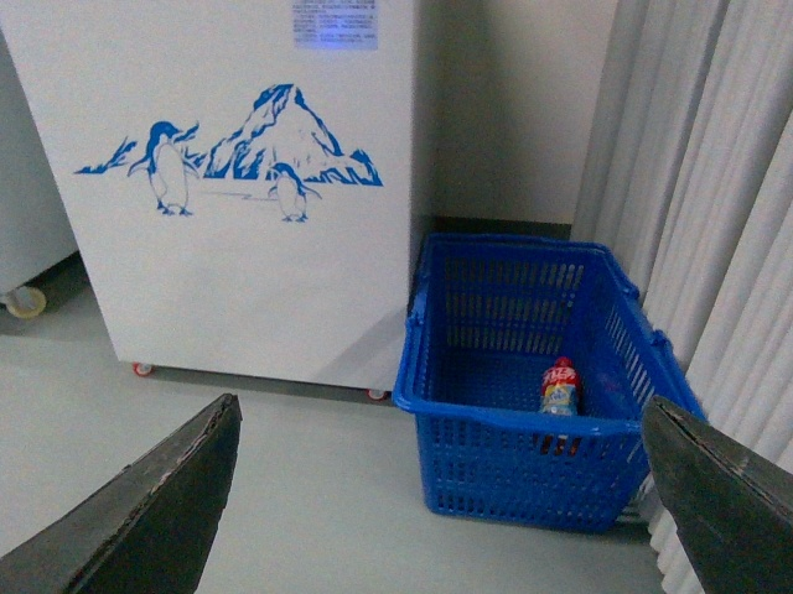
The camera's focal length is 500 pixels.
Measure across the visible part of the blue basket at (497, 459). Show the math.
Actual size ≈ 32.9 cm
Edge pixels: (400, 364), (697, 402)
Size in pixels = √((697 - 400)² + (402 - 364)²) = 299 px
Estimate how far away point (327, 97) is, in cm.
60.1
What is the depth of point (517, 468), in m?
0.617
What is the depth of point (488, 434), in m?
0.584
